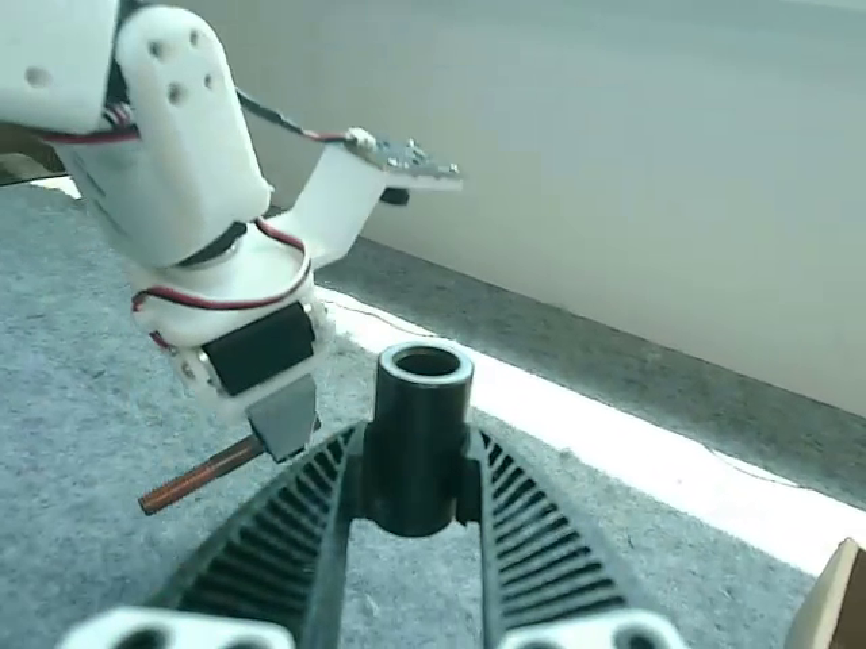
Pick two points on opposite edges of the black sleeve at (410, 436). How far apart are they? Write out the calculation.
Physical size ≈ 1.9 cm
Endpoints: (367, 433), (466, 442)
Apparent size = √((466 - 367)² + (442 - 433)²) = 99 px
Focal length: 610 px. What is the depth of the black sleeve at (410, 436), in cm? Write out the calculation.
Distance = focal length · physical size / apparent size = 610 · 1.9 / 99 = 11.7 cm
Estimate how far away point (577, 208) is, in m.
0.478
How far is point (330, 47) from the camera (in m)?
0.546
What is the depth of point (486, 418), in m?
0.368
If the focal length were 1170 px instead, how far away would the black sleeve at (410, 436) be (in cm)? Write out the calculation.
Distance = focal length · physical size / apparent size = 1170 · 1.9 / 99 = 22.5 cm
